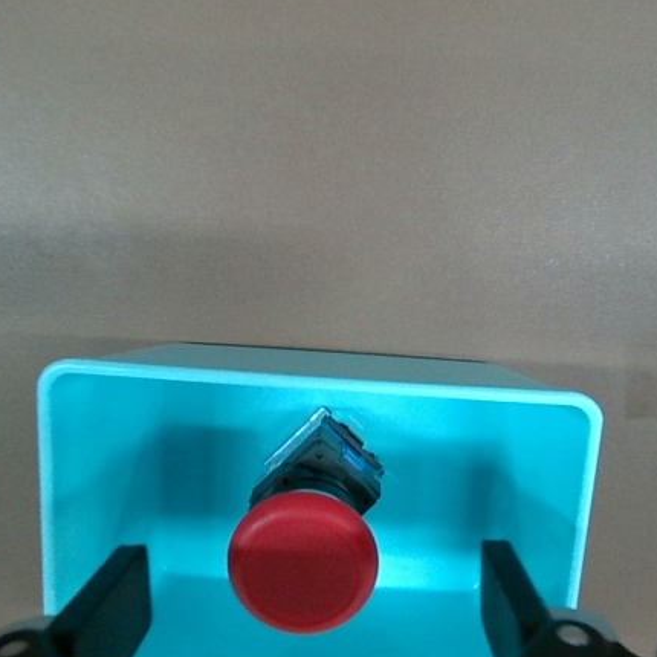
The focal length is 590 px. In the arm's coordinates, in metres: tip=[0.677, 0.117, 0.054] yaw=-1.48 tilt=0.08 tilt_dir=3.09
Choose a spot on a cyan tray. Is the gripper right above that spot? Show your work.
Cyan tray: pixel (320, 382)
Going straight down, the gripper lands at: (317, 558)
Gap right in the picture ≈ 0.000 m
Gap up in the picture ≈ 0.047 m
Picture right, in the arm's axes = (cos(yaw), sin(yaw)) = (cos(-1.48), sin(-1.48)) = (0.091, -0.996)
Picture up, in the arm's axes = (-sin(yaw), cos(yaw)) = (0.996, 0.091)
Move = gap right × picture right + gap up × picture up = 0.000 × (0.091, -0.996) + 0.047 × (0.996, 0.091) = (0.047, 0.004) m
New position = tip + move = (0.677, 0.117) + (0.047, 0.004) = (0.724, 0.121) m
Length of the move = √(0.047² + 0.004²) = 0.047 m
Lined up (within 0.02 m)? 0.047 ≥ 0.02, so no
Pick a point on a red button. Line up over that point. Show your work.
Red button: pixel (301, 559)
Going straight down, the gripper lands at: (317, 558)
Gap right in the picture ≈ -0.004 m
Gap up in the picture ≈ 0.004 m
Picture right, in the arm's axes = (cos(yaw), sin(yaw)) = (cos(-1.48), sin(-1.48)) = (0.091, -0.996)
Picture up, in the arm's axes = (-sin(yaw), cos(yaw)) = (0.996, 0.091)
Move = gap right × picture right + gap up × picture up = -0.004 × (0.091, -0.996) + 0.004 × (0.996, 0.091) = (0.004, 0.004) m
New position = tip + move = (0.677, 0.117) + (0.004, 0.004) = (0.681, 0.121) m
Length of the move = √(0.004² + 0.004²) = 0.006 m
Lined up already (within 0.02 m)? 0.006 < 0.02, so yes
